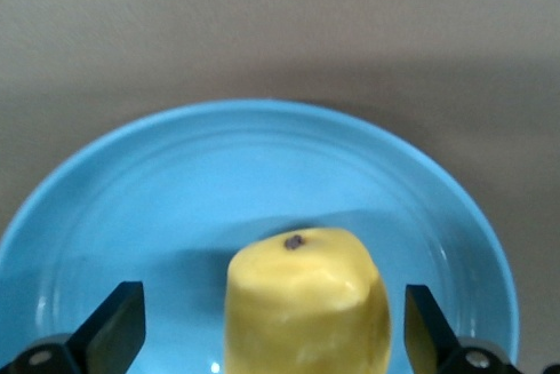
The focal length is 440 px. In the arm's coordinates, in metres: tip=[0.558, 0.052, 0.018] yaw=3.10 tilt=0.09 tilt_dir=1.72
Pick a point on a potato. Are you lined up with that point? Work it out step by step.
Potato: at (308, 315)
Going straight down, the gripper lands at: (278, 294)
Gap right in the image ≈ 0.010 m
Gap up in the image ≈ 0.005 m (measured parallel to the ground, though from here the point appears below the landing spot)
Image right, in the arm's axes = (cos(yaw), sin(yaw)) = (cos(3.10), sin(3.10)) = (-0.999, 0.042)
Image up, in the arm's axes = (-sin(yaw), cos(yaw)) = (-0.042, -0.999)
Move = gap right * image right + gap up * image up = 0.010 * (-0.999, 0.042) + 0.005 * (-0.042, -0.999) = (-0.010, -0.005) m
New position = tip + move = (0.558, 0.052) + (-0.010, -0.005) = (0.548, 0.047) m
Distance to move = sqrt((-0.010)^2 + (-0.005)^2) = 0.011 m
Lined up (within 0.02 m)? 0.011 < 0.02, so yes
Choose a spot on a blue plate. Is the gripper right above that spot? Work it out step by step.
Blue plate: at (111, 200)
Going straight down, the gripper lands at: (278, 294)
Gap right in the image ≈ -0.065 m
Gap up in the image ≈ 0.031 m
Image right, in the arm's axes = (cos(yaw), sin(yaw)) = (cos(3.10), sin(3.10)) = (-0.999, 0.042)
Image up, in the arm's axes = (-sin(yaw), cos(yaw)) = (-0.042, -0.999)
Move = gap right * image right + gap up * image up = -0.065 * (-0.999, 0.042) + 0.031 * (-0.042, -0.999) = (0.064, -0.034) m
New position = tip + move = (0.558, 0.052) + (0.064, -0.034) = (0.622, 0.018) m
Distance to move = sqrt(0.064^2 + (-0.034)^2) = 0.072 m
Lined up (within 0.02 m)? 0.072 >= 0.02, so no
